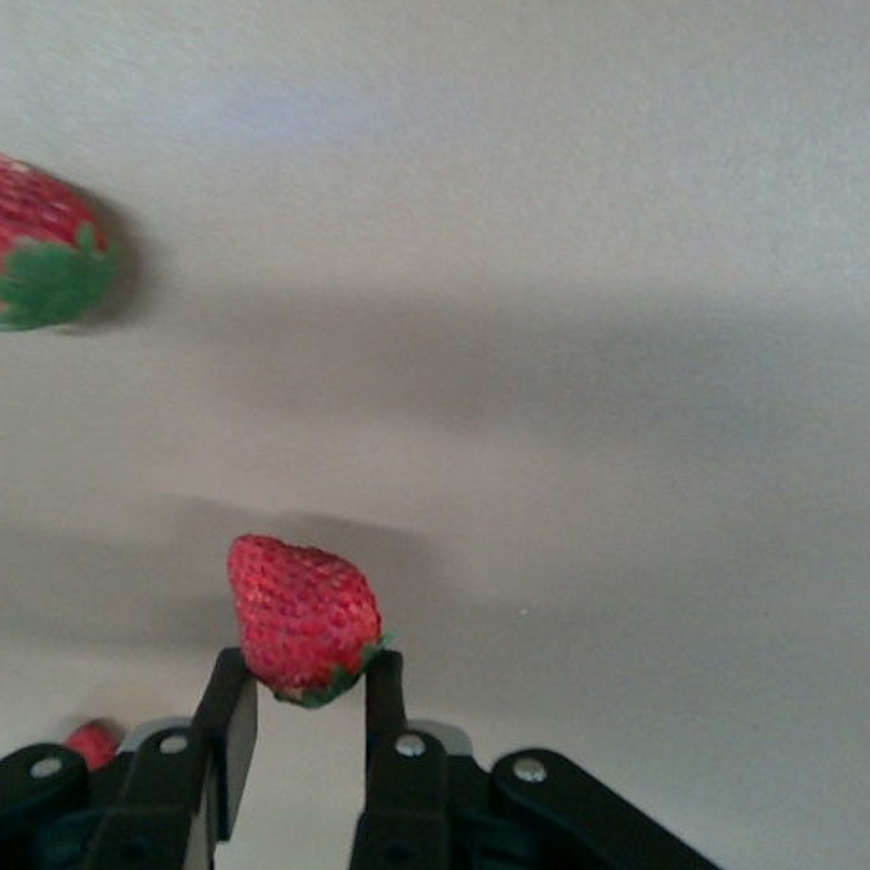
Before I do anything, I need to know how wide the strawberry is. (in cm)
About 3.2 cm
